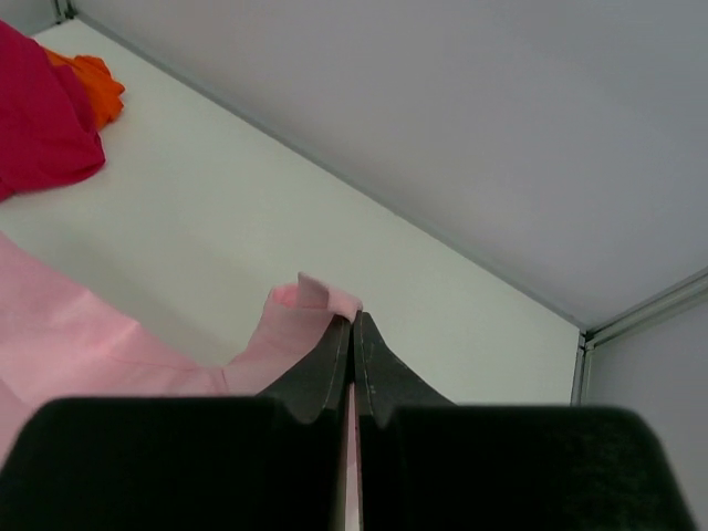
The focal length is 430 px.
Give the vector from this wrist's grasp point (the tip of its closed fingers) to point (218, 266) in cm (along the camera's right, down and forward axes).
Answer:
(-19.6, -2.5, 47.3)

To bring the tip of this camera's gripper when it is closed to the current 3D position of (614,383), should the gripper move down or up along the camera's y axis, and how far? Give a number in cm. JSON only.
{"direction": "down", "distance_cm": 17.2}

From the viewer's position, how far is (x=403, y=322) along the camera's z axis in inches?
26.60

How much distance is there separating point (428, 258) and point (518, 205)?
17.3cm

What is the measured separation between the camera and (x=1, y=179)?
1.793ft

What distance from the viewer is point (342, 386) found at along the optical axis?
8.6cm

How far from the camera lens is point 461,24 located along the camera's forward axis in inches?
22.32

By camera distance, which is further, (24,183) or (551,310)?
(551,310)

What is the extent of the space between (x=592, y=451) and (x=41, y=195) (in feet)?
2.383

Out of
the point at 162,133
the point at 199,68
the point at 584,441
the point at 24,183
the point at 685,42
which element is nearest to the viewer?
the point at 584,441

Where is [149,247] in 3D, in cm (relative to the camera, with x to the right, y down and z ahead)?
(-28.7, -3.4, 60.1)

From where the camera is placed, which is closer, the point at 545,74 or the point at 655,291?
the point at 545,74

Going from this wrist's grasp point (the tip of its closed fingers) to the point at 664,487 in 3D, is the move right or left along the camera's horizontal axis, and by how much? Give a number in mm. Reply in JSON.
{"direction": "right", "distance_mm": 23}

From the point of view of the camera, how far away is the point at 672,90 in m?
0.521

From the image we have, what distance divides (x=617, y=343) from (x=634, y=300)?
8.5 cm

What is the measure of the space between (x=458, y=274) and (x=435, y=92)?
30.8cm

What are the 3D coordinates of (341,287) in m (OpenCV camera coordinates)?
(-0.022, 0.024, 0.671)

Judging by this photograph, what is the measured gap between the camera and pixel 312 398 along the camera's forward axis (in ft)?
0.254

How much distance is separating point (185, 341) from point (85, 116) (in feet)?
1.192

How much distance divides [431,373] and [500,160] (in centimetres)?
34.6

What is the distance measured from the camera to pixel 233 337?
1.880 feet

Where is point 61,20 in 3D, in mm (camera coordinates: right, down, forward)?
(-558, -477, 813)

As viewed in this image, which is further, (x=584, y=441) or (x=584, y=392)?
(x=584, y=392)

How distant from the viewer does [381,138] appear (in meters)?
0.737

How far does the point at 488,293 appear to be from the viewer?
2.522ft

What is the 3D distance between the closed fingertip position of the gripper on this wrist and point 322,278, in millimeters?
521

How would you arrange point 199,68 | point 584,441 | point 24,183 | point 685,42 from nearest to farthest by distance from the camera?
point 584,441 < point 685,42 < point 24,183 < point 199,68
